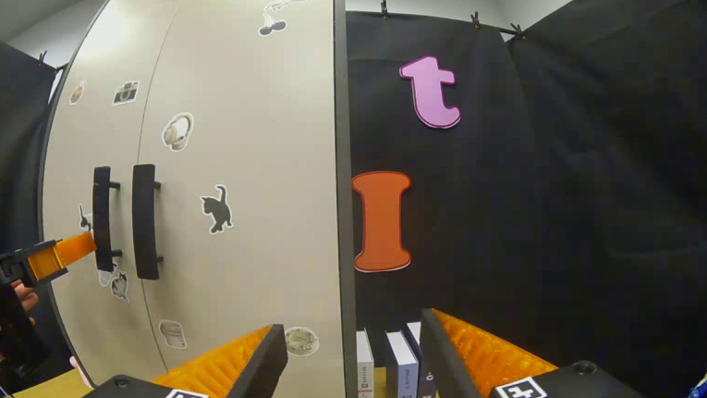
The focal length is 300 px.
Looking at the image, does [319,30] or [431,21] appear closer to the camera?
[319,30]

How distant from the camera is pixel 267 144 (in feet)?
1.04

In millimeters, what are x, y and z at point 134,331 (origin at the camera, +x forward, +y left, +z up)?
(289, 306, -215)

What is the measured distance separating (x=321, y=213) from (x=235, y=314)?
0.17 m

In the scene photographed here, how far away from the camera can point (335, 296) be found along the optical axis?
315 mm

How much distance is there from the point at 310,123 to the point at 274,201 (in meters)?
0.11

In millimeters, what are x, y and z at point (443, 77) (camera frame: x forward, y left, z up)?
(837, -289, 438)

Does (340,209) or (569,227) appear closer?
(340,209)

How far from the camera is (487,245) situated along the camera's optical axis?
2.655ft

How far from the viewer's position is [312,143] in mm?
323

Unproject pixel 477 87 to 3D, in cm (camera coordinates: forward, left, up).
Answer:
(84.0, -40.8, 41.0)

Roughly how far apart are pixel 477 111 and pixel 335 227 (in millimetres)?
745

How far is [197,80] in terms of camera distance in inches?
12.36

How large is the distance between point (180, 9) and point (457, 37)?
0.90m

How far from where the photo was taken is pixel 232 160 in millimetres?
311

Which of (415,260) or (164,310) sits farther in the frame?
(415,260)

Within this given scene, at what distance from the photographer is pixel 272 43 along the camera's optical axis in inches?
12.82

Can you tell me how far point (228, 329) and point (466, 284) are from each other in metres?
0.71

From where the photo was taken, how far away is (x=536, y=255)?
2.624 feet

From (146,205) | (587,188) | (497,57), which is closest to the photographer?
(146,205)

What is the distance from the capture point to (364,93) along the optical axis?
0.81 meters

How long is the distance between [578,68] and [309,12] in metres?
0.84

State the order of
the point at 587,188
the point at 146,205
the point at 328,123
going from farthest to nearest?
1. the point at 587,188
2. the point at 328,123
3. the point at 146,205
